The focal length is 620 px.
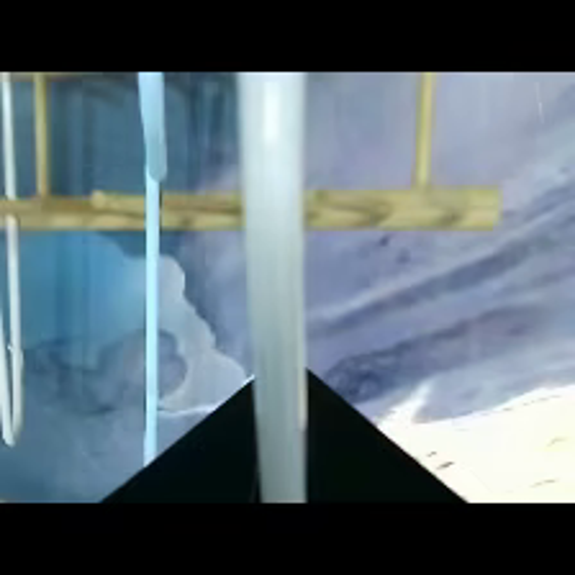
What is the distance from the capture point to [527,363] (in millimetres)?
262

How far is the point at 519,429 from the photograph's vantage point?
26.6 cm

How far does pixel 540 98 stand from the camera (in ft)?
0.818

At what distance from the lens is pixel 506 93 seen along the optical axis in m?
0.255

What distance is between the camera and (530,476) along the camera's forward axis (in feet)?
0.871

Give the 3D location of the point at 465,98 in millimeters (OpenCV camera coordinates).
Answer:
(84, -85, 263)

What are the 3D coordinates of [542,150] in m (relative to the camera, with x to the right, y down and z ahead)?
(0.111, -0.060, 0.251)

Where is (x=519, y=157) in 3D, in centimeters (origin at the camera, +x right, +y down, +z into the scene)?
(10.4, -5.8, 25.5)

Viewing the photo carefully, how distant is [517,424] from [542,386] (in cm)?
2.0

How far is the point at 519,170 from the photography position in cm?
25.6

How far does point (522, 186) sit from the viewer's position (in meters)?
0.256

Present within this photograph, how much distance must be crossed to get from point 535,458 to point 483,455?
2.1 cm

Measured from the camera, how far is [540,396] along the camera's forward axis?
261 millimetres

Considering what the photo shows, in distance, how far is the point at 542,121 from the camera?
0.250 meters
